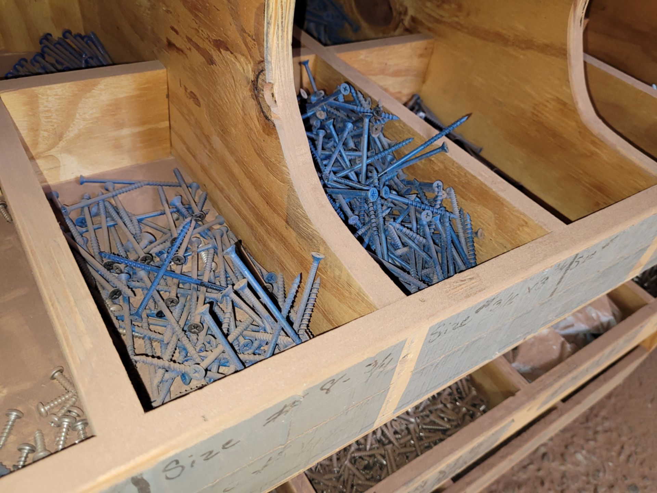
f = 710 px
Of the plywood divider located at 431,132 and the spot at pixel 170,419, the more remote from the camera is the plywood divider located at 431,132.
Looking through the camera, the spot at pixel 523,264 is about 39.5 centimeters away.
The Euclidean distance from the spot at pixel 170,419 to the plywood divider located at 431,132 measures 29.5 centimeters.
